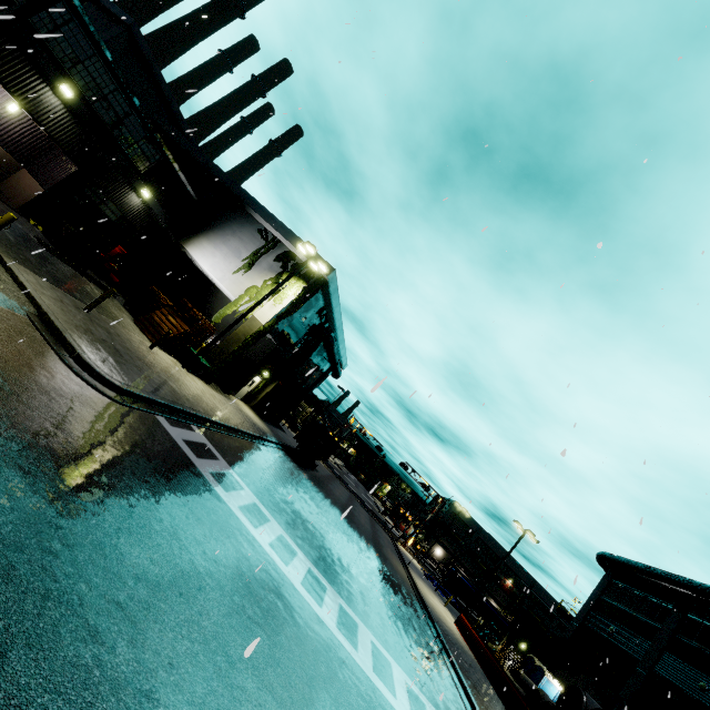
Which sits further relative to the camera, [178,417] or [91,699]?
[178,417]

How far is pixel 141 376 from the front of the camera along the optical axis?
11914 mm

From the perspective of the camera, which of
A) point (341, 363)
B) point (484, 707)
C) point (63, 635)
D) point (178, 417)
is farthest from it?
point (341, 363)

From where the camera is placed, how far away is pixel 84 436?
6863 millimetres

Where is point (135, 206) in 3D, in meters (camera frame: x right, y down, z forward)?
(-13.03, -8.81, 21.11)

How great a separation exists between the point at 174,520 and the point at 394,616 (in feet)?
43.3

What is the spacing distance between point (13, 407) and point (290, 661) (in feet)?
21.5

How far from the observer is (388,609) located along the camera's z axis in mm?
15969

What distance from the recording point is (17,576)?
148 inches

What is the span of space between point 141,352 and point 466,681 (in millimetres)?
20308

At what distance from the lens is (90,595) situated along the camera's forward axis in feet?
14.0

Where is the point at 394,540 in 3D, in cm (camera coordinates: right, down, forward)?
(525, 2477, 4731)

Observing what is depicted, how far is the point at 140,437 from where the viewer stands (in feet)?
29.0

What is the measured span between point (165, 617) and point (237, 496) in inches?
257

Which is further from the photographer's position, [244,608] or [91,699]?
[244,608]

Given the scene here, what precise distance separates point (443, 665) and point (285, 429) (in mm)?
30442

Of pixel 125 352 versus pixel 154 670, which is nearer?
pixel 154 670

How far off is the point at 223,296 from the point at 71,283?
43.6 ft

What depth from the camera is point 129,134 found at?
60.3 ft

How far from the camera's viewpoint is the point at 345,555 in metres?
17.4

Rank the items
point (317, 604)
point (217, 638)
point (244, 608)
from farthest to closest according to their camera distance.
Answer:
point (317, 604) > point (244, 608) > point (217, 638)

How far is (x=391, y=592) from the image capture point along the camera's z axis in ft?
63.5

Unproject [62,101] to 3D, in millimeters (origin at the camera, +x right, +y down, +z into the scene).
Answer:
(-12757, -11062, 15492)
